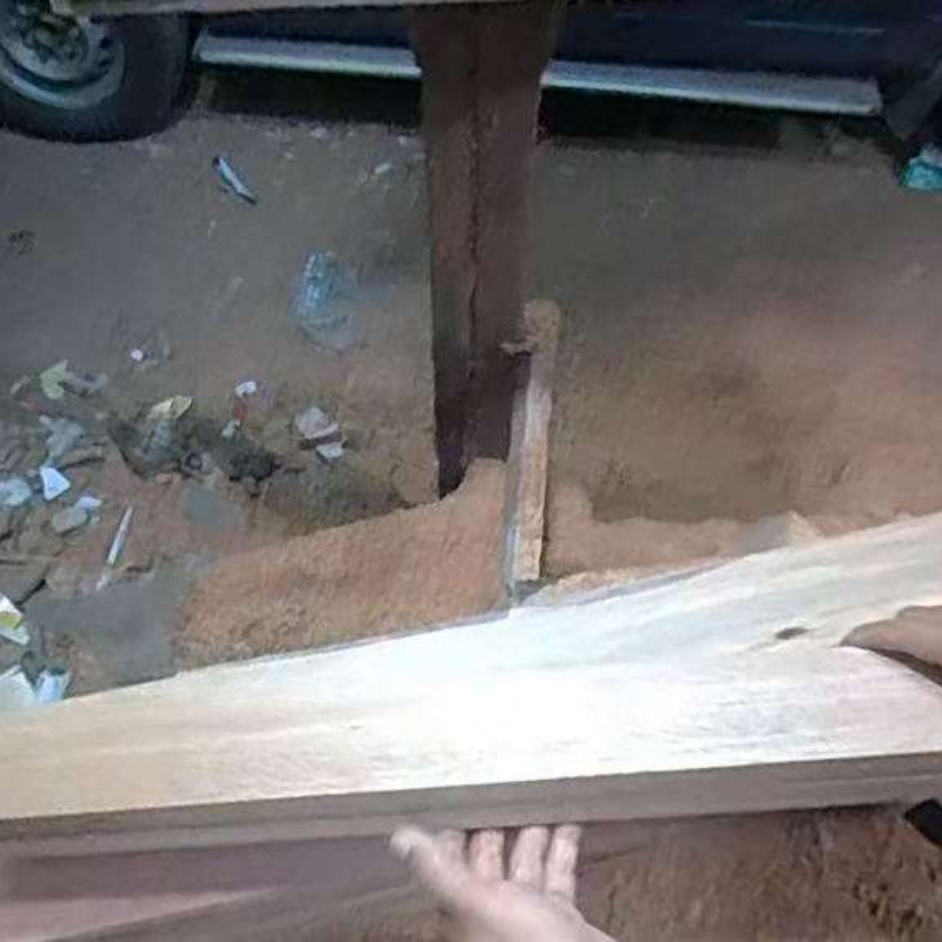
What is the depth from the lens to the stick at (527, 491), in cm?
118.9
